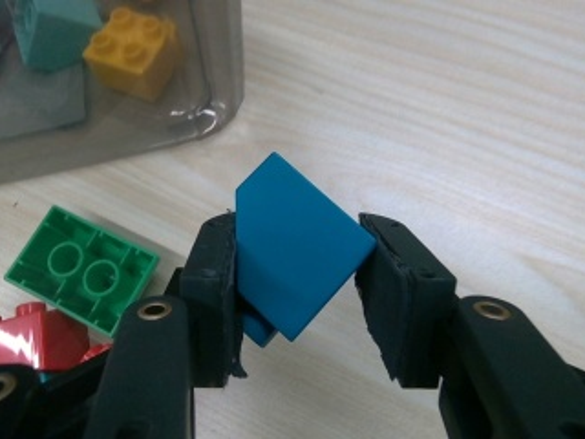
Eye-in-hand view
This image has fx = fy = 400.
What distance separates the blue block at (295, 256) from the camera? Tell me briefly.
Estimated at 9.0 centimeters.
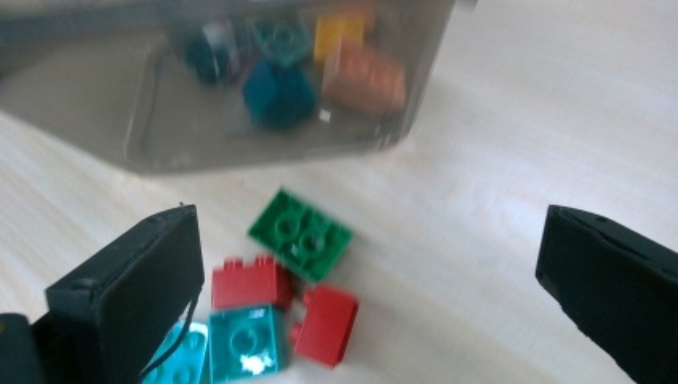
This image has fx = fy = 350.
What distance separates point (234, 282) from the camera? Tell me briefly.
Estimated at 16.4 centimeters.
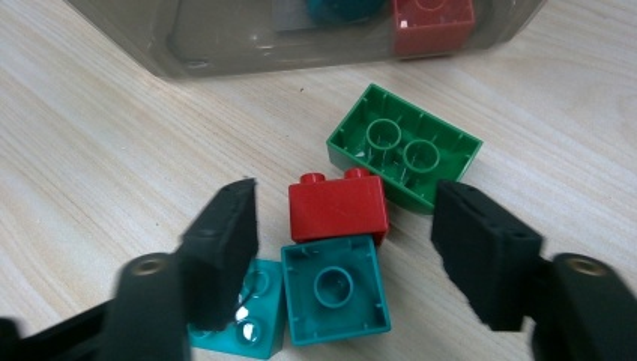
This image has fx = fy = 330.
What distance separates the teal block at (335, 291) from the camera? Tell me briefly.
Estimated at 11.1 centimeters.
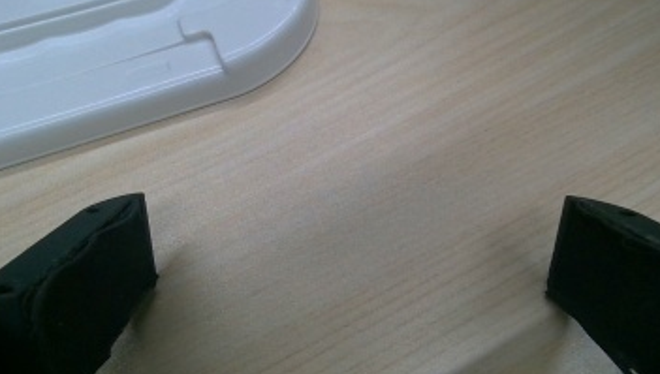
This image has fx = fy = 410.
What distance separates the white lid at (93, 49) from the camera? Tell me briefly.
Estimated at 11.7 centimeters.
